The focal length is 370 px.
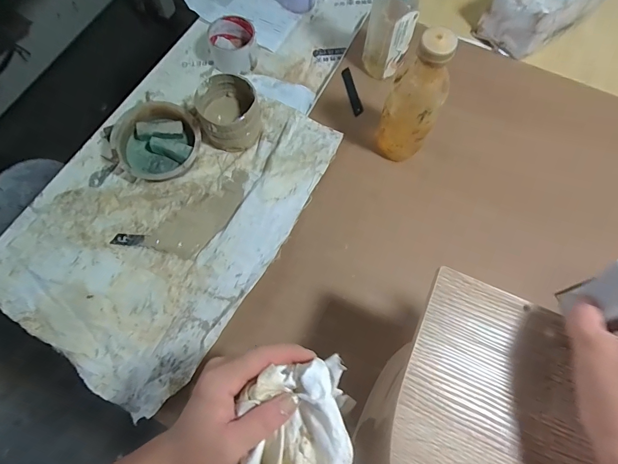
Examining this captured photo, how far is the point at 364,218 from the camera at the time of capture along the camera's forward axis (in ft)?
1.767

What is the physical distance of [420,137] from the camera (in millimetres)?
520

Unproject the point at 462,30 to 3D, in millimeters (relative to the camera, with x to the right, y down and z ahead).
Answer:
(275, -361, 668)

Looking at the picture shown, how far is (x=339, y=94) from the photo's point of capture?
0.620 metres

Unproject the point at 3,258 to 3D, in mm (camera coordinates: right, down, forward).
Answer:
(-434, 38, 530)

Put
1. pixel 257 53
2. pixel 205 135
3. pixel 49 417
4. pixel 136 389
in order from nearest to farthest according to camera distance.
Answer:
pixel 136 389 → pixel 205 135 → pixel 257 53 → pixel 49 417

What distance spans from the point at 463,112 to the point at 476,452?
0.563 meters

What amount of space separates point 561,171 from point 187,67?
689mm

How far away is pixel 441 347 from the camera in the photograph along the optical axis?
0.306m

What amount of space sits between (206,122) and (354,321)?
1.202 feet

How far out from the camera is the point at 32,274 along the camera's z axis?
0.518 metres

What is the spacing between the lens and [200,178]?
0.574 metres

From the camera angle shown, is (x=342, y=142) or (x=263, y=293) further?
(x=342, y=142)

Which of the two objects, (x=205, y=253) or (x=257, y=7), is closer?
(x=205, y=253)

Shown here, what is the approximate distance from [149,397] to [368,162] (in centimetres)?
43.8

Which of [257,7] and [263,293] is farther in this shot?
[257,7]

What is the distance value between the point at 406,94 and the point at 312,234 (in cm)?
21.8

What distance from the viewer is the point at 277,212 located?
546 millimetres

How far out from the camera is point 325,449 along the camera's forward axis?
266 millimetres

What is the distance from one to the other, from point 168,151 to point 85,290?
0.228 m

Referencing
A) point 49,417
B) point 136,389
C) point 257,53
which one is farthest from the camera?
point 49,417

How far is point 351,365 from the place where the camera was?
1.581 feet

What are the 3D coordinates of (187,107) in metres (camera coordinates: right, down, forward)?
(-0.191, -0.196, 0.587)
